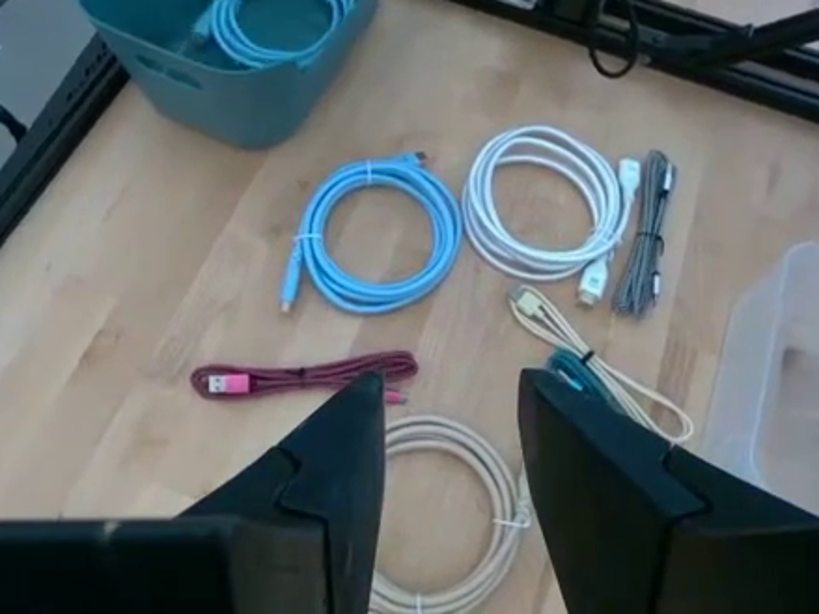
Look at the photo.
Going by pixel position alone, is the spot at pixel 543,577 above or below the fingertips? In the picture, the spot at pixel 543,577 is below the fingertips.
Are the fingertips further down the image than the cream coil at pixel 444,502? No.
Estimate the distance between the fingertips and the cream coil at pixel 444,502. Something like 35 centimeters.
